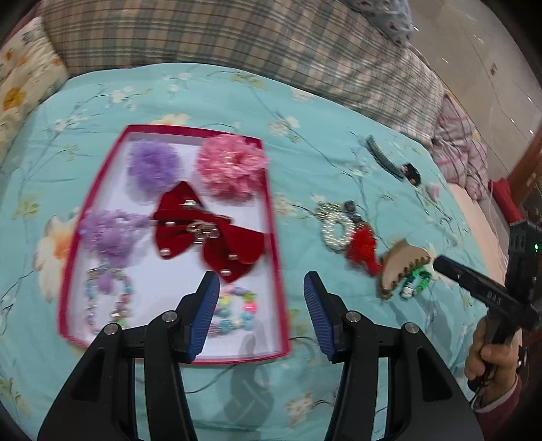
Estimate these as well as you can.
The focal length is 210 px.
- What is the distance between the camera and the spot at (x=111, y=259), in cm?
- I'd estimate 16.4 centimeters.
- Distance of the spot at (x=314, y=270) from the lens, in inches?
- The camera is 9.6 inches from the spot at (x=314, y=270).
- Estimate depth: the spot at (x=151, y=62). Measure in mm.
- That's 320 millimeters.
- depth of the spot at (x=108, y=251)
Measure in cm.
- It's 16.0 centimeters away.
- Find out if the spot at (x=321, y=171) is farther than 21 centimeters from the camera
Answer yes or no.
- Yes
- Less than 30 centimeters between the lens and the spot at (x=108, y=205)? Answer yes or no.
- Yes
